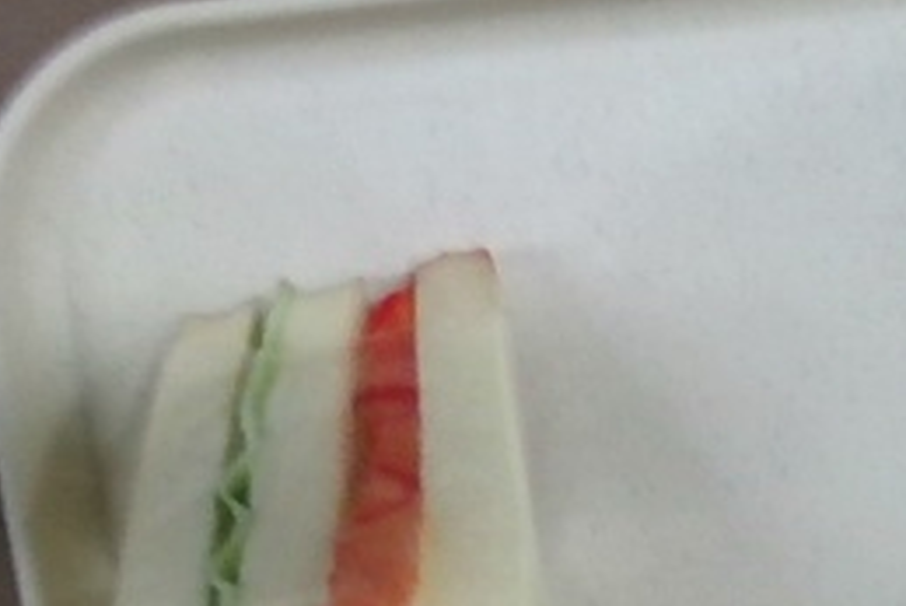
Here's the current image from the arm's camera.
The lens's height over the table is 20.6 cm.
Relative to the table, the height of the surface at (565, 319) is 0.0 cm.
